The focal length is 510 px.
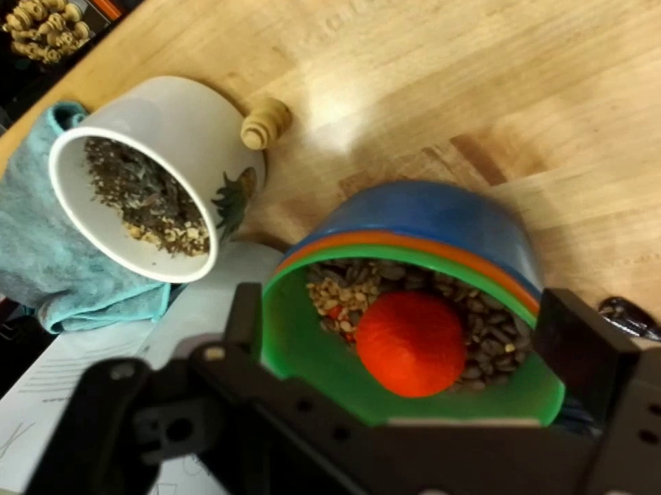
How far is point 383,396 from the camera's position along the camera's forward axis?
0.229 meters

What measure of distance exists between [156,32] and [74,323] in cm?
24.6

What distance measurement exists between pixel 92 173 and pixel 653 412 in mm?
232

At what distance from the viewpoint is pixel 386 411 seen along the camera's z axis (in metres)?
0.223

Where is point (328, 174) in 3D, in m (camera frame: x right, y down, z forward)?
(-0.001, -0.034, 0.234)

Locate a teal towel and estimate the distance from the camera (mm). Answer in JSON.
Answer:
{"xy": [45, 226], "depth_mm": 312}

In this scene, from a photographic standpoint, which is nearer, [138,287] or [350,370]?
[350,370]

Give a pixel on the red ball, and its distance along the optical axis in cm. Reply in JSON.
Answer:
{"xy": [410, 343], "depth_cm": 20.2}

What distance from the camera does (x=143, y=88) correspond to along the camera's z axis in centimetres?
21.6

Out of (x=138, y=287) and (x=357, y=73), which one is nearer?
(x=357, y=73)

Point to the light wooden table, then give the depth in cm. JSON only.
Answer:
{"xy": [624, 150], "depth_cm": 17.8}

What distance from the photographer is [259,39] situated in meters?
0.200

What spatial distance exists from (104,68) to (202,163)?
0.092m

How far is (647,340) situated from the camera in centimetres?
21.7

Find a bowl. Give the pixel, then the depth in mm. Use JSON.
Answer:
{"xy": [308, 364], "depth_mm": 234}

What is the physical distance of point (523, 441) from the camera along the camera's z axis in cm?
9.2

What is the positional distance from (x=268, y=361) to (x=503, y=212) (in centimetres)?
11.8

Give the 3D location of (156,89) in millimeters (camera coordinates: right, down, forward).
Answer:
(-74, -67, 212)

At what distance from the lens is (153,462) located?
10.8 centimetres

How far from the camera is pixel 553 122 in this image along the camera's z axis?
180 millimetres

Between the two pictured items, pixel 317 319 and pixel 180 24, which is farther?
pixel 317 319

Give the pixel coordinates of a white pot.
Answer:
[155,178]
